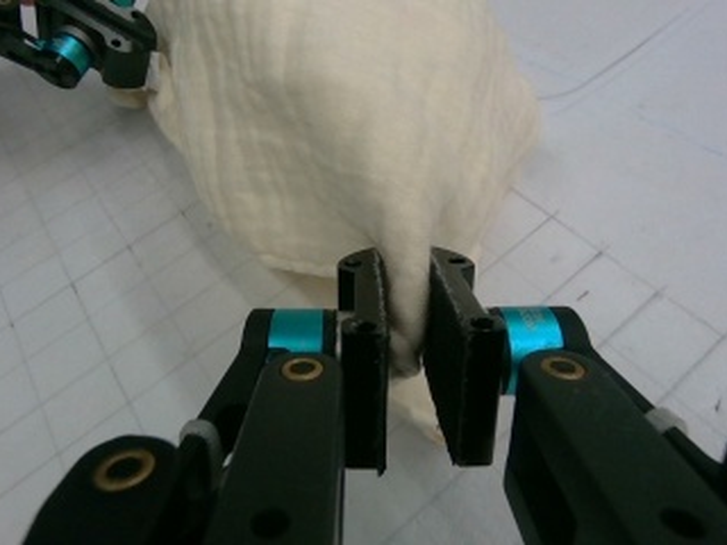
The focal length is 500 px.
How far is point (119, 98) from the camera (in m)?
0.231
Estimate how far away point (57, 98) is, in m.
0.251
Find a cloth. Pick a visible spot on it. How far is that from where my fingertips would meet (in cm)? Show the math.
Where the fingertips would meet: pixel (388, 300), depth: about 11.2 cm
Cloth: pixel (344, 110), depth: about 10.3 cm
Forward = object depth - fingertip depth = 10.3 - 11.2 = -0.9 cm
Right of the fingertips: about -1.0 cm
Down from the fingertips: about -4.0 cm
Total distance = sqrt(forward^2 + right^2 + down^2) = sqrt((-0.9)^2 + (-1.0)^2 + (-4.0)^2) = 4.2 cm
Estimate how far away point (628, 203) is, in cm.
16.1
